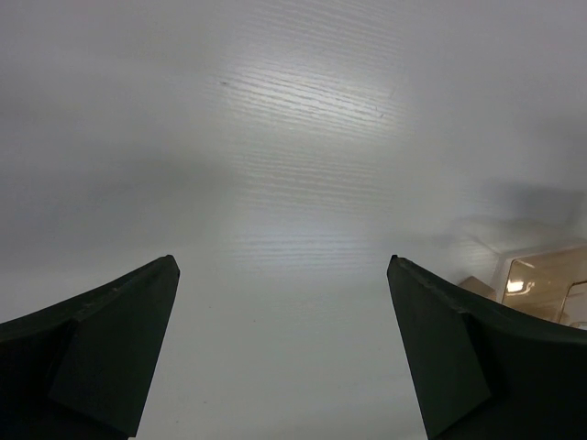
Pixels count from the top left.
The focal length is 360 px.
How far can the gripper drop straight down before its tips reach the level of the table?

10.9 centimeters

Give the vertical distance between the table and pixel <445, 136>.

0.0 centimeters

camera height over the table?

23.2 centimeters

